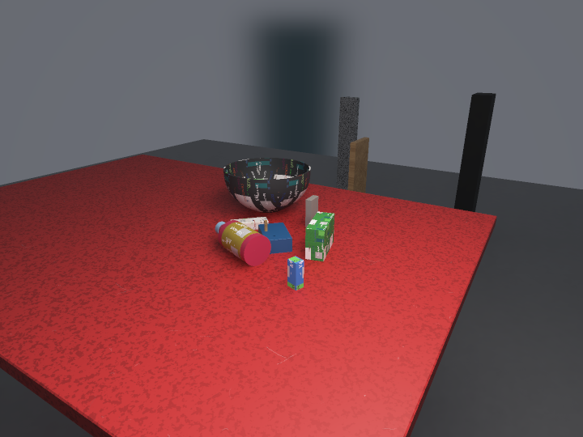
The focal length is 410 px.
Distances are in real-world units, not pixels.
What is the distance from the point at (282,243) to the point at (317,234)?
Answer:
~91 mm
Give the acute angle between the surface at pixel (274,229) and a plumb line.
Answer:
~90 deg
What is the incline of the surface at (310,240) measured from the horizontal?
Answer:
~90 deg
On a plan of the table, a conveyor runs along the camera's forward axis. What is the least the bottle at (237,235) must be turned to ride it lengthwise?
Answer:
~38 deg
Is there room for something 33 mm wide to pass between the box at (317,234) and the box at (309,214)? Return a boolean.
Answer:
true
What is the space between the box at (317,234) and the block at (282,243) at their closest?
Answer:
~36 mm
